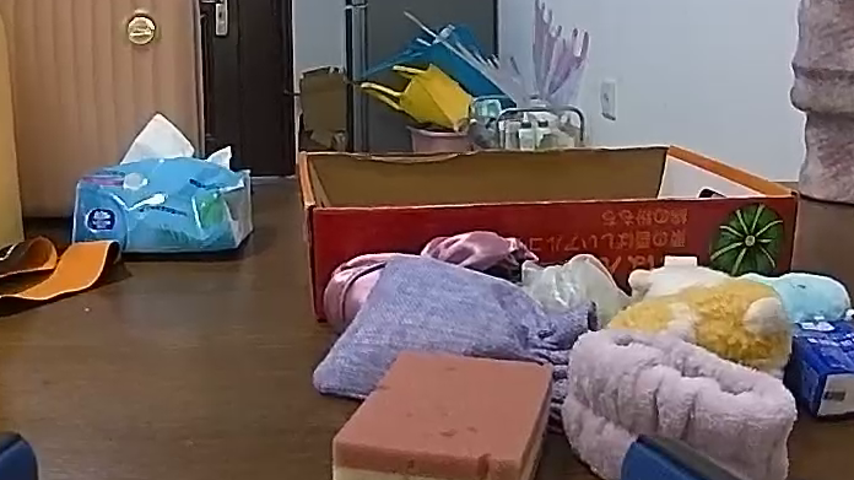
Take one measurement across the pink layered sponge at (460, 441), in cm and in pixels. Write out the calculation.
Real size ≈ 7.4 cm
Opposite edges: (342, 428), (539, 451)
Size in the image = sqrt((539 - 342)^2 + (451 - 428)^2) = 198 px
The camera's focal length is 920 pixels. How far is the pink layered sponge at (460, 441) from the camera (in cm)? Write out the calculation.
Distance from the camera = focal length * real size / size in the image = 920 * 7.4 / 198 = 34.4 cm
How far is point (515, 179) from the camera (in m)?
0.771
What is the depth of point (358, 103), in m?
3.442
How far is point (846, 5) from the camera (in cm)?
81.5
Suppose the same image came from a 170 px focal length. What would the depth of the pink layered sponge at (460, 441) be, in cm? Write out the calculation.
Distance from the camera = focal length * real size / size in the image = 170 * 7.4 / 198 = 6.4 cm
